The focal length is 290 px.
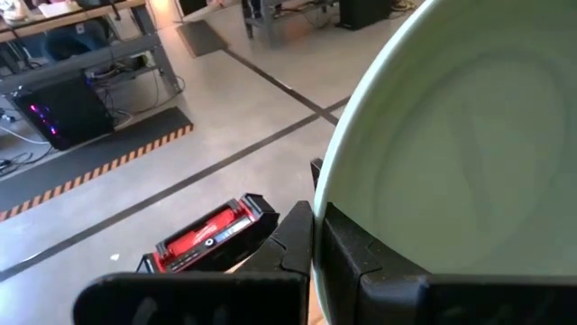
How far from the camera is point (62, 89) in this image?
223.2 cm

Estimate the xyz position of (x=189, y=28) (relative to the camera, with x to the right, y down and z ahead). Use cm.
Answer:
(-154.3, -209.1, 444.6)

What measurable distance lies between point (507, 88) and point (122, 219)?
6.665 ft

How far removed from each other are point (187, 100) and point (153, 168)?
0.932 meters

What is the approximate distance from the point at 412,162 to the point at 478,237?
64 millimetres

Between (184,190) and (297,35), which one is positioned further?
(297,35)

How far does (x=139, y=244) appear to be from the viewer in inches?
64.02

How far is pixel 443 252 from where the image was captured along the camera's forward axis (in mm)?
150

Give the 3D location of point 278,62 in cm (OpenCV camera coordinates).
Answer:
(-13.3, -110.3, 314.8)

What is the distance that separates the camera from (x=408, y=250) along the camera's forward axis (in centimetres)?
14.0

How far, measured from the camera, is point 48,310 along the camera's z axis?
55.57 inches

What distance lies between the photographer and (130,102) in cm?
284.2

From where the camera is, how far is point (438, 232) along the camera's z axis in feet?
0.482

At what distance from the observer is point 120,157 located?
2253mm

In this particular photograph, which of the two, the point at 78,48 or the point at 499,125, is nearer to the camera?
the point at 499,125

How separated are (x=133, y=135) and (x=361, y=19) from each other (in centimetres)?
285.9

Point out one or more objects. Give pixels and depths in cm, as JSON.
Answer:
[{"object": "striped hazard strip", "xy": [99, 170], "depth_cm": 217.3}]

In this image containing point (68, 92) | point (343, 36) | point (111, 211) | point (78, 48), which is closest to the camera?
point (111, 211)
